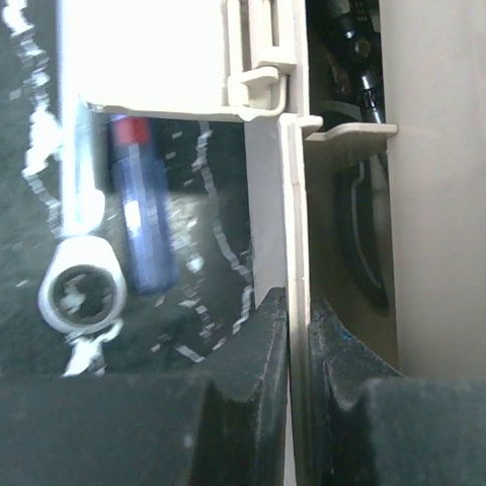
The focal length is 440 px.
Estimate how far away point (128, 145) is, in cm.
18.8
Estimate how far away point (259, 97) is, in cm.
12.1
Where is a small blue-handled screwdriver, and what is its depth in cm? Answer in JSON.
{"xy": [143, 218], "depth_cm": 18.8}
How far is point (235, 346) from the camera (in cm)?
9.3
